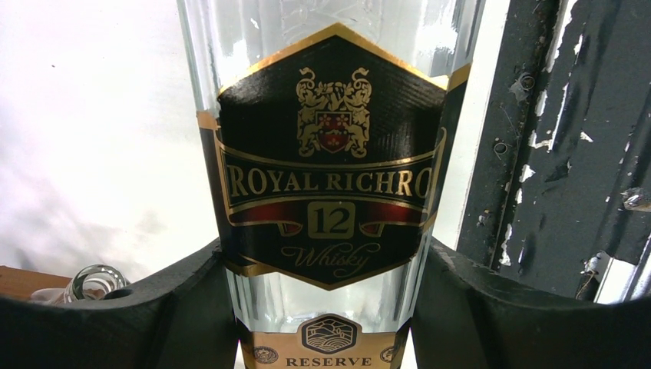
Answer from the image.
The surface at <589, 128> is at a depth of 150 millimetres.
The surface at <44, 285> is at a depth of 263 millimetres.
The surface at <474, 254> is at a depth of 189 millimetres.
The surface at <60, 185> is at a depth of 295 millimetres.
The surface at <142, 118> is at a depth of 239 millimetres.
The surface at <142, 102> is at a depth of 235 millimetres.
